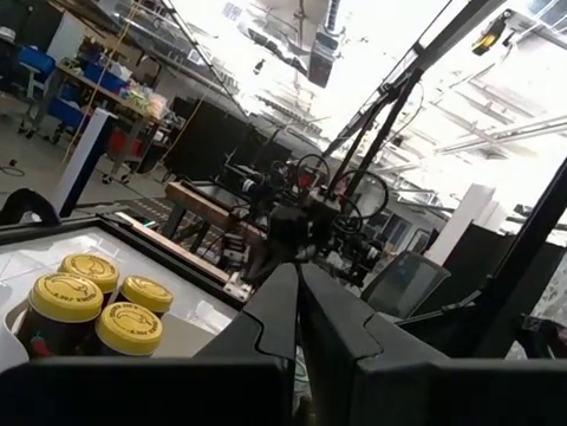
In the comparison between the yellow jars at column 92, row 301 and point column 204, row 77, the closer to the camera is the yellow jars at column 92, row 301.
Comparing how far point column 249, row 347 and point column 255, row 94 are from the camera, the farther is point column 255, row 94.
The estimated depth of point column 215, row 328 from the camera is 0.6 meters.
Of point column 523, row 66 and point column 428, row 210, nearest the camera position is point column 523, row 66.
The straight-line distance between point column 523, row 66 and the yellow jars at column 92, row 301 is 3.8 meters.
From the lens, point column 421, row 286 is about 2.4 meters away.
